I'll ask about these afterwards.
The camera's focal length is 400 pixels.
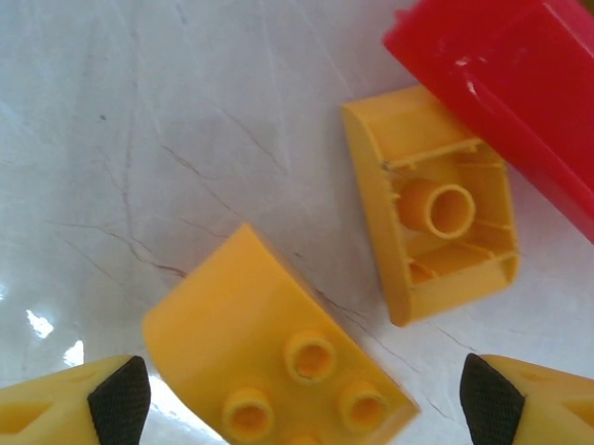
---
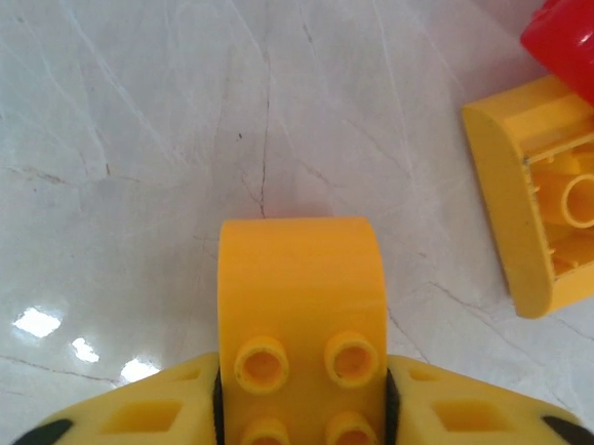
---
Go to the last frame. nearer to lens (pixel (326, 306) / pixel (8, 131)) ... pixel (326, 306)
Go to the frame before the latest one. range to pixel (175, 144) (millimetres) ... 103
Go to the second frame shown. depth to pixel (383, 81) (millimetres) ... 108
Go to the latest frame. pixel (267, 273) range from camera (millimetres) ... 77
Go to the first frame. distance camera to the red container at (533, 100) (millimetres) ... 79
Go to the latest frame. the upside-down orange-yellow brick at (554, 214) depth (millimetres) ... 97
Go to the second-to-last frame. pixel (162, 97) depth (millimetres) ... 101
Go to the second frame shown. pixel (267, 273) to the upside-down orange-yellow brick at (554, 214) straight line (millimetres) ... 73
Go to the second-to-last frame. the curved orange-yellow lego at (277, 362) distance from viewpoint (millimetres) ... 83
